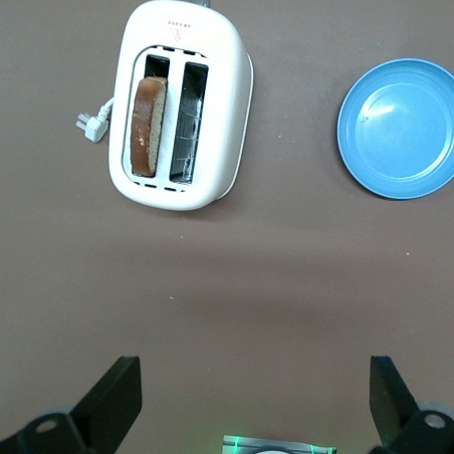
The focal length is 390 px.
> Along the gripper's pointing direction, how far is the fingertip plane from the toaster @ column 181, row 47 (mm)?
263mm.
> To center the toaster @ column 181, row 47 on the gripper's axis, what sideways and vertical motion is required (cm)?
9.6cm left; 21.8cm up.
